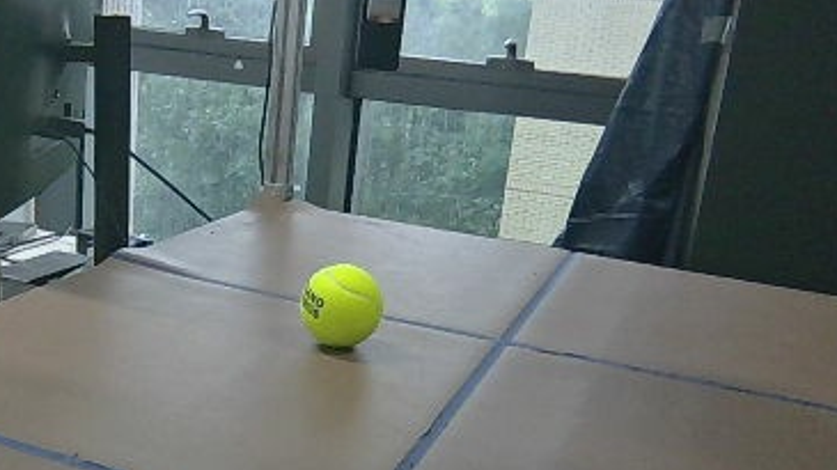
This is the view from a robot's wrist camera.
narrower than 6 inches, the tennis ball near (340, 296)? (Y/N)
Y
In this picture, how far from the camera is the tennis ball near (340, 296)?
33.5 inches
